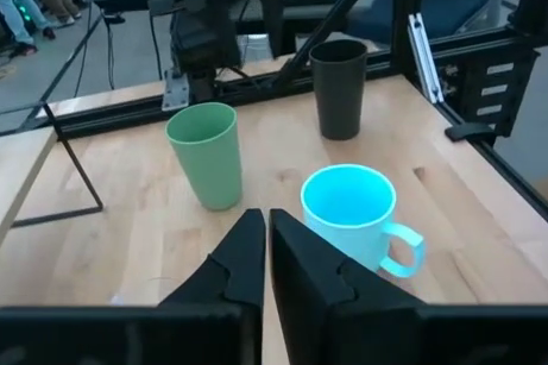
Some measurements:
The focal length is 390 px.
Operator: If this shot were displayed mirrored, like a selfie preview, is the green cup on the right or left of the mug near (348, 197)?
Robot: right
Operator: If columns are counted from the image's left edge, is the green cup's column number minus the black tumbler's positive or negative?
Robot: negative
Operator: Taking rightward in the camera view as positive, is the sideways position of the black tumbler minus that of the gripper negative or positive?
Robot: positive
